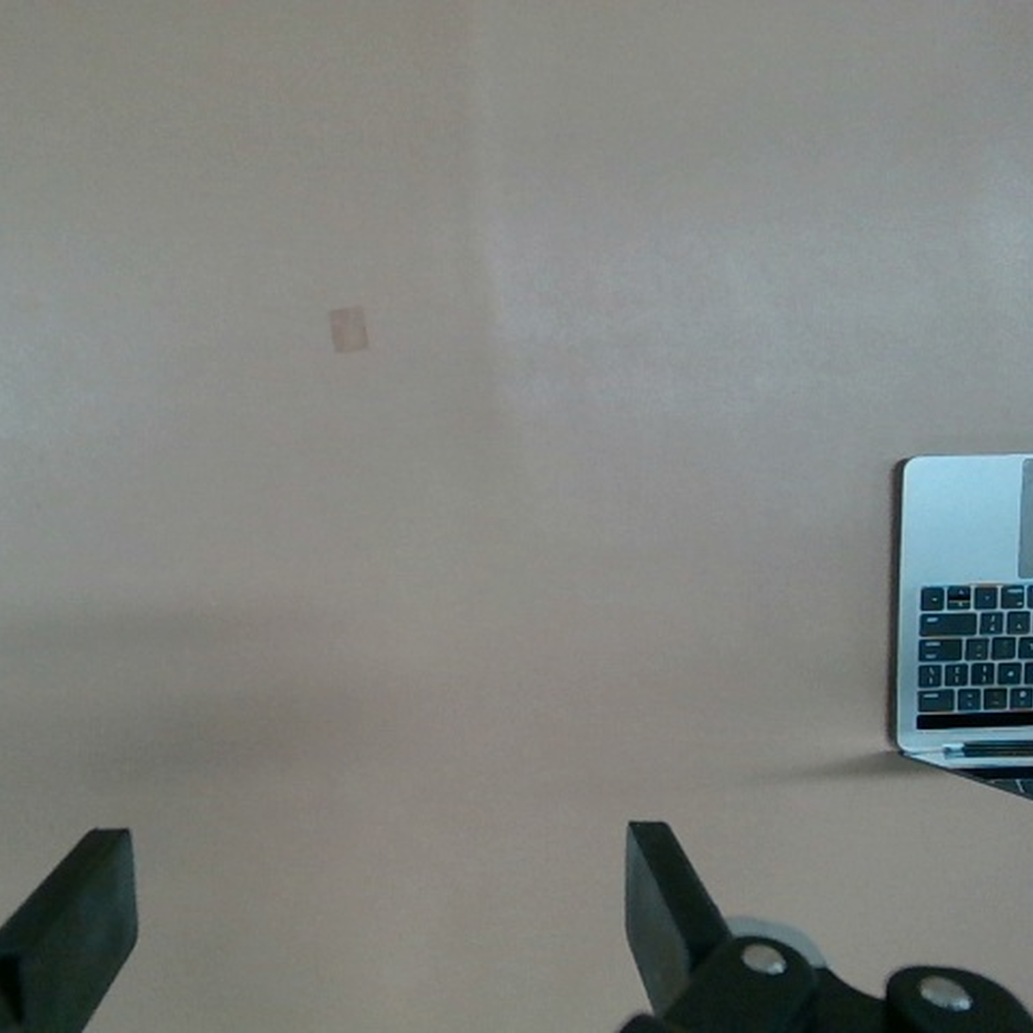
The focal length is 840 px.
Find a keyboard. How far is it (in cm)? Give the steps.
Location: (1012, 655)
Endpoints: (1016, 583), (1019, 725)
Size in the image = sqrt((1019 - 1016)**2 + (725 - 583)**2) = 142 px
Real size ~ 10.4 cm
Depth = focal length * real size / size in the image = 840 * 10.4 / 142 = 61.5 cm
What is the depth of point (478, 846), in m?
0.609
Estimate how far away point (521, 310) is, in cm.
56.6
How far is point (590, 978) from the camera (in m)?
0.622
